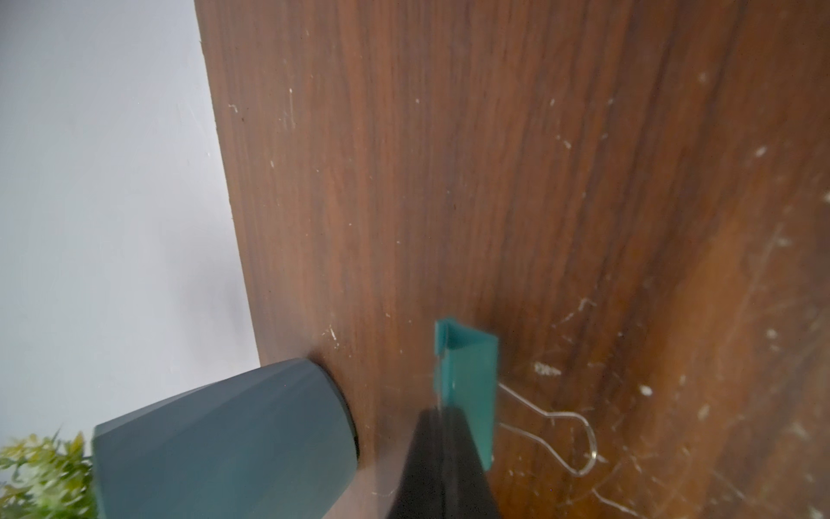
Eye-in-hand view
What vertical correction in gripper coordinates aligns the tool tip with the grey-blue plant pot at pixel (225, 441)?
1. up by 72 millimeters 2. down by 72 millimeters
2.
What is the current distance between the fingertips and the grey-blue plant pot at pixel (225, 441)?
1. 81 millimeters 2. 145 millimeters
2.
